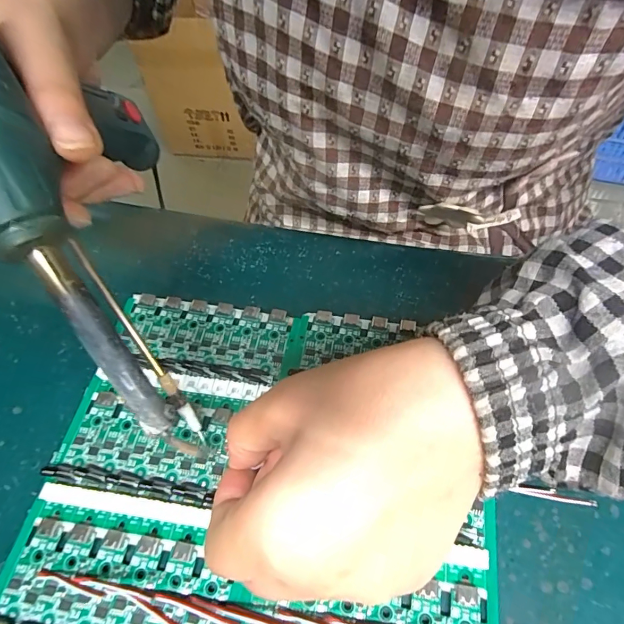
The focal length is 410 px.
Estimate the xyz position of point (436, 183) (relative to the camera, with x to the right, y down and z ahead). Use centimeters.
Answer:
(6.9, -6.9, 22.9)

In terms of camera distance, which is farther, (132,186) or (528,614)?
(132,186)

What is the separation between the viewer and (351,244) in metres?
0.270

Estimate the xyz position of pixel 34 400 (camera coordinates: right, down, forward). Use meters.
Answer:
(-0.151, 0.050, 0.224)

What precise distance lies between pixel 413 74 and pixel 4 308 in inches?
10.37

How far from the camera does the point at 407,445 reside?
0.383 feet

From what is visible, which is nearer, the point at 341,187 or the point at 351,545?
the point at 351,545

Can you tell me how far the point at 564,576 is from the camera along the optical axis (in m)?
0.160

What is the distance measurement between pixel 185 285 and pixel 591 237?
21.2cm

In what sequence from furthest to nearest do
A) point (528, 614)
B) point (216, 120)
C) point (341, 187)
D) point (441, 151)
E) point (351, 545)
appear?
point (216, 120), point (341, 187), point (441, 151), point (528, 614), point (351, 545)

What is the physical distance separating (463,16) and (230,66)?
0.123 m

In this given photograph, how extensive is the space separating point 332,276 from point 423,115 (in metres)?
0.100

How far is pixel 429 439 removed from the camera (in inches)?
4.61

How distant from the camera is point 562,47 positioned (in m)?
0.162

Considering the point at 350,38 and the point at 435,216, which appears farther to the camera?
the point at 435,216

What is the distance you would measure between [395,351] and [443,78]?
0.425ft

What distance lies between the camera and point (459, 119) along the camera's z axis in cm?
19.0

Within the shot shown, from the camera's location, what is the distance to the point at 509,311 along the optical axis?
12.9 cm

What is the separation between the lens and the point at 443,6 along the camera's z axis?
0.566 feet

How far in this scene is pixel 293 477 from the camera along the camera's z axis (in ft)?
0.389

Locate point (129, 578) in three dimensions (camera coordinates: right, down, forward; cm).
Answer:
(-7.9, 11.6, 16.9)

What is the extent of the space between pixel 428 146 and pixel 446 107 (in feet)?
0.066

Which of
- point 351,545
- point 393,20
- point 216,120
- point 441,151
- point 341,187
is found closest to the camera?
point 351,545
